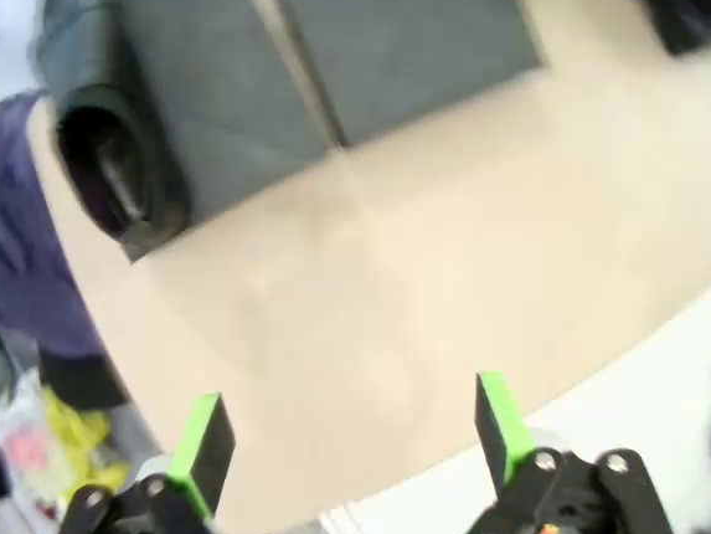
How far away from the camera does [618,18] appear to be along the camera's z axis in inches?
16.99

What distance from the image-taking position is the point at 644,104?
441 millimetres

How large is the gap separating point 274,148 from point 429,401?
0.298 meters

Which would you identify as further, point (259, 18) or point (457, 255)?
point (457, 255)

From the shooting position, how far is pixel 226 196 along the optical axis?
1.232 feet

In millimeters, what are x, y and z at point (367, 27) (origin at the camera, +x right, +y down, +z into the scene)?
(11, -205, 351)

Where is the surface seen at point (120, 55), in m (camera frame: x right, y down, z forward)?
(-0.181, -0.164, 0.289)

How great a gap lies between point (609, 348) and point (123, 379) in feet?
1.828

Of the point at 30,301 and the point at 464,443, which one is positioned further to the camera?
the point at 30,301

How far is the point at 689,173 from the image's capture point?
1.470ft

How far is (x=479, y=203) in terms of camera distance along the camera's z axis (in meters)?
0.447

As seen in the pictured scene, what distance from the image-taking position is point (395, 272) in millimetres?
450

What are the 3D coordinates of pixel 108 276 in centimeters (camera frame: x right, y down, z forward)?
(-27.0, 1.0, 44.4)

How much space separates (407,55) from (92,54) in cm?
26.0

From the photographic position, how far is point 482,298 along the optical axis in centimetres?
45.4

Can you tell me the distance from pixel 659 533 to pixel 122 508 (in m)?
0.124

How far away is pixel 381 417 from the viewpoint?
1.507 ft

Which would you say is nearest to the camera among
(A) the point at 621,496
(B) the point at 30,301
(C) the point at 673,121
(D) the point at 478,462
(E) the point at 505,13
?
(A) the point at 621,496

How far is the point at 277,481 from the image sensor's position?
0.461 meters

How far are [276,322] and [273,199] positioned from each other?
0.124 meters

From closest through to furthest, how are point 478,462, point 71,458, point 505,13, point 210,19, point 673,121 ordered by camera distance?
point 210,19 < point 505,13 < point 673,121 < point 478,462 < point 71,458

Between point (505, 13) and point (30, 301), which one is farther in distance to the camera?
point (30, 301)

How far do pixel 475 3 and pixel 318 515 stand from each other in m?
0.559
